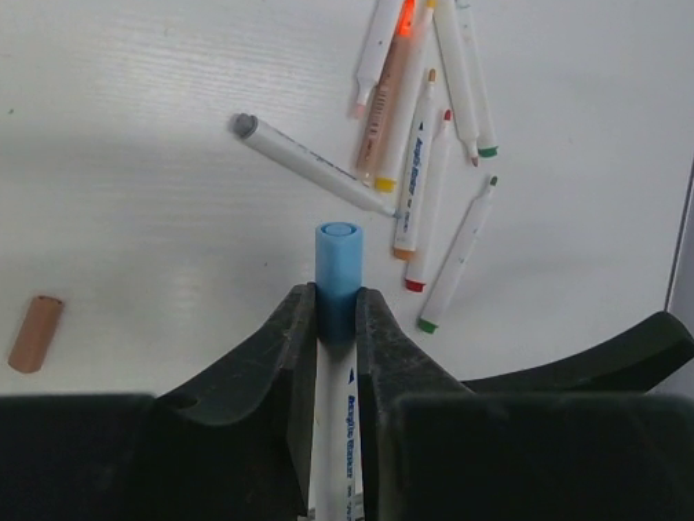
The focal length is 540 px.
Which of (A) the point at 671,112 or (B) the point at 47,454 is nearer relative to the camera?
(B) the point at 47,454

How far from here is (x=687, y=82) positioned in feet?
1.53

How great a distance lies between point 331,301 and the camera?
0.14 m

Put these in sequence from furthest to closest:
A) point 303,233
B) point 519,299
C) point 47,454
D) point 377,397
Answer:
1. point 519,299
2. point 303,233
3. point 377,397
4. point 47,454

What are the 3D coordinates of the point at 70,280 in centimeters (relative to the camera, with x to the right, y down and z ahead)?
(-11.9, 0.9, 23.4)

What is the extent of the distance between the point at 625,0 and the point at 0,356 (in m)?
0.46

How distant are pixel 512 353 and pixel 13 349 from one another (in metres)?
0.33

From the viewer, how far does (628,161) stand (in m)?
0.44

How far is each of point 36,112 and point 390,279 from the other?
0.20 metres

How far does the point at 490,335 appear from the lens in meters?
0.39

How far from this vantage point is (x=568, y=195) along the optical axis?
406 millimetres

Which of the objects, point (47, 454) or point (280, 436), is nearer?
point (47, 454)

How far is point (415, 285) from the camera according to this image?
0.34 m

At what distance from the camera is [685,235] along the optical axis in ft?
1.73

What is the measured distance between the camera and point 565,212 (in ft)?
1.34

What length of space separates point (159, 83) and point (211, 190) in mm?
53

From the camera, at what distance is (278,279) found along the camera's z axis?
28.8 cm

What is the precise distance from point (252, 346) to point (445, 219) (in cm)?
26.0

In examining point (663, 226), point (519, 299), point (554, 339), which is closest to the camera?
point (519, 299)

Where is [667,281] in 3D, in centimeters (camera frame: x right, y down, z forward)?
(31.6, 2.1, 52.2)

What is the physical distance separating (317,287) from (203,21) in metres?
0.16

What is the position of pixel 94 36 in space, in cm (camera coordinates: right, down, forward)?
(-10.3, -9.1, 21.6)

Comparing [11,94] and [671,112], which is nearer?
[11,94]
